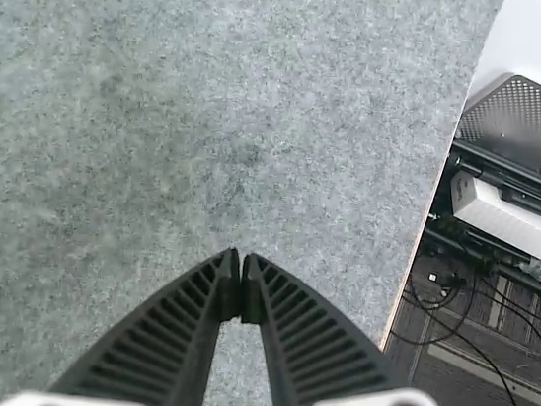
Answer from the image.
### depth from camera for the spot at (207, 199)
220 millimetres

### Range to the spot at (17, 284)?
194 millimetres

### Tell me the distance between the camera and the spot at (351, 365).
89 millimetres

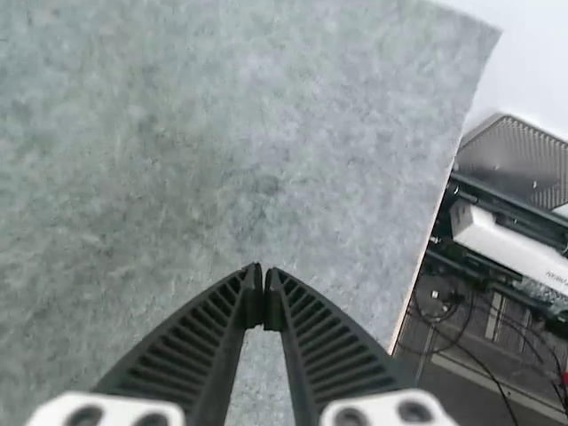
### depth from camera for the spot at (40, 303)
195 millimetres

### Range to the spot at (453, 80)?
281 millimetres

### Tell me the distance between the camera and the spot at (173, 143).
228 millimetres

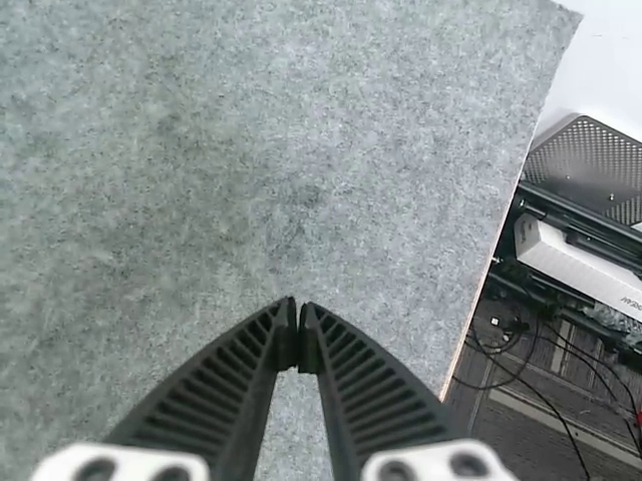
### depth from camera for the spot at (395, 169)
243 millimetres

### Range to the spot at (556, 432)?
1044 millimetres

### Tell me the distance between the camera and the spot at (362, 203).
235 millimetres

